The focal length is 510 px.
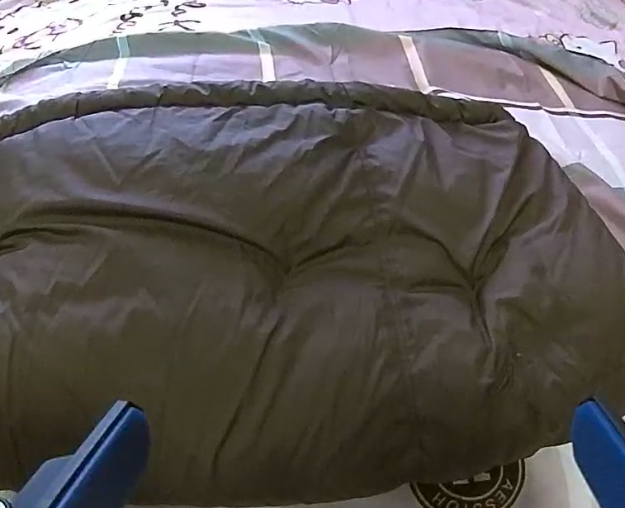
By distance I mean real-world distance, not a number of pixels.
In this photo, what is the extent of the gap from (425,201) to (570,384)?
145 mm

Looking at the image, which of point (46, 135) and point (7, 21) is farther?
point (7, 21)

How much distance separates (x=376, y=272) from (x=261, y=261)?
6.8 cm

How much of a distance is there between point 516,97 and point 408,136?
380 millimetres

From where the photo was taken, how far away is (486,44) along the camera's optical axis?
0.728 meters

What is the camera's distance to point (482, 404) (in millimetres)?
265

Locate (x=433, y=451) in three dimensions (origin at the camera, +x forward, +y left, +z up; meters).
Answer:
(0.268, -0.067, -0.111)

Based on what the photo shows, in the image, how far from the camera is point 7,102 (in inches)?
25.64

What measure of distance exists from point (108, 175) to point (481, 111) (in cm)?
27.8

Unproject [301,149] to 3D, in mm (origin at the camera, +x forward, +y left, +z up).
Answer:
(313, 7, 65)

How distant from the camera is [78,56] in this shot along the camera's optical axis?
725 millimetres

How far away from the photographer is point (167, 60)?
0.706m

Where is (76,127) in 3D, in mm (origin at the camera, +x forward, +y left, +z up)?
(309, 158, 84)

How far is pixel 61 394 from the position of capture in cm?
24.3

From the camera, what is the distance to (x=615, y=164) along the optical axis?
53.6 cm

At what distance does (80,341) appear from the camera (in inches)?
9.81

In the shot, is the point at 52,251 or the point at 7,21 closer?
the point at 52,251

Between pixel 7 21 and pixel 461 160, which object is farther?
pixel 7 21

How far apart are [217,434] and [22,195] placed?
0.191 meters

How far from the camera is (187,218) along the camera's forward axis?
0.280 m

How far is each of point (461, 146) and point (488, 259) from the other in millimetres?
90
